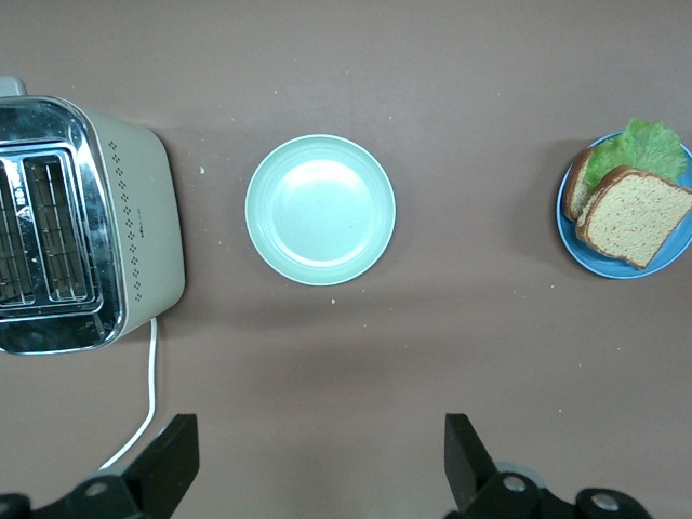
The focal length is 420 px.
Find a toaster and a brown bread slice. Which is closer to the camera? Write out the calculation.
Toaster: pixel (92, 245), depth ~ 40.4 cm
Brown bread slice: pixel (635, 208), depth ~ 51.7 cm
Compare the depths: 40.4 < 51.7
Answer: toaster
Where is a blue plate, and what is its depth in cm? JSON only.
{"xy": [609, 267], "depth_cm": 57.6}
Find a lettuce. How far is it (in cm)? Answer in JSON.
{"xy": [647, 146], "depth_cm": 52.0}
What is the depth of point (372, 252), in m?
0.57
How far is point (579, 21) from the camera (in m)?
0.54
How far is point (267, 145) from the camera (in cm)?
56.5
